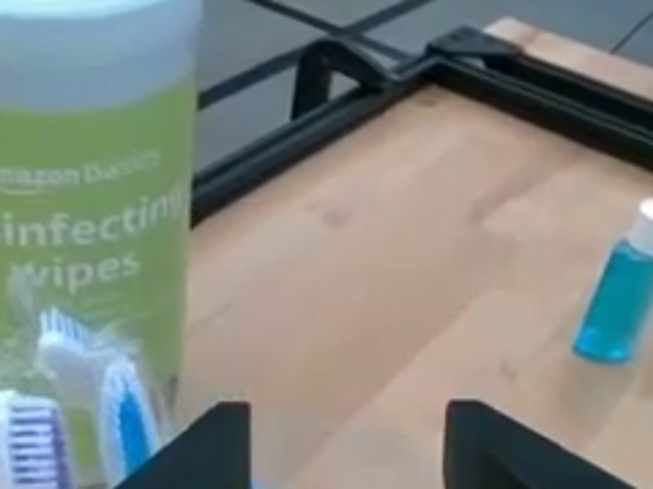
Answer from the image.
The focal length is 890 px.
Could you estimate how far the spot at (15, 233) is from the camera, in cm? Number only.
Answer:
28.3
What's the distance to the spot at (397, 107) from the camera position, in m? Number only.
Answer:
0.690
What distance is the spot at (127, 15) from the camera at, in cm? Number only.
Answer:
25.7
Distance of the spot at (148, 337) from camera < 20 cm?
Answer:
no
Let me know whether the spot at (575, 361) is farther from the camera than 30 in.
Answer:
no
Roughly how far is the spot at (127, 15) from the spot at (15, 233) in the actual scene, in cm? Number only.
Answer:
8.1
